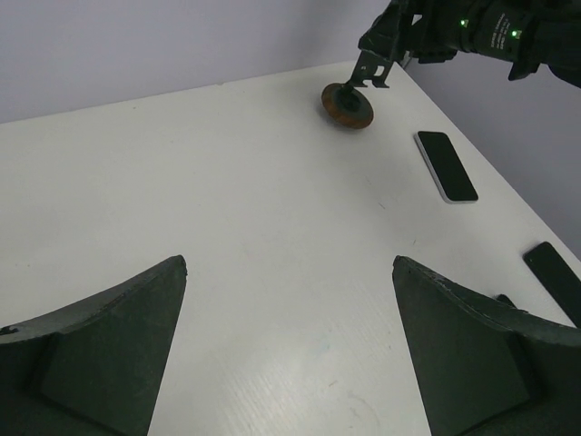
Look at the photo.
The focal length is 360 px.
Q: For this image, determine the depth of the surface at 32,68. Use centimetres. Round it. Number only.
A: 37
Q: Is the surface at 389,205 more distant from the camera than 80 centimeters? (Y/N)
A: N
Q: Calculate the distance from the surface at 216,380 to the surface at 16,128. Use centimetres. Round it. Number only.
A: 36
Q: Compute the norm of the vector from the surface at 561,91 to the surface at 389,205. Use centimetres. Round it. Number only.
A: 36
